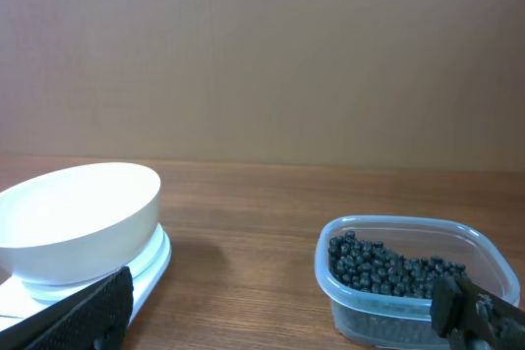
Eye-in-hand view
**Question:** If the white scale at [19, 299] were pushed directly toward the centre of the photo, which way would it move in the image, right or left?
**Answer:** right

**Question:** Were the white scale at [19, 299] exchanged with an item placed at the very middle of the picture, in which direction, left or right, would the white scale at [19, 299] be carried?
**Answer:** right

